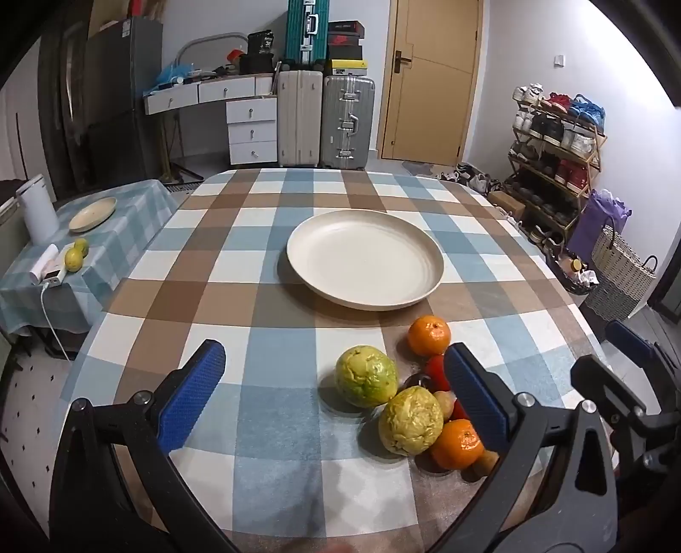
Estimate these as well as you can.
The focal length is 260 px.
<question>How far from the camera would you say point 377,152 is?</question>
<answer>2.95 meters or so.</answer>
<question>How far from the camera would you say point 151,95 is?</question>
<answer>1.56 meters or so.</answer>
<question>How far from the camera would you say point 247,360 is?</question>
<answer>0.28 meters or so.</answer>
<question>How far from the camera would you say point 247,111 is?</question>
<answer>1.79 meters or so.</answer>
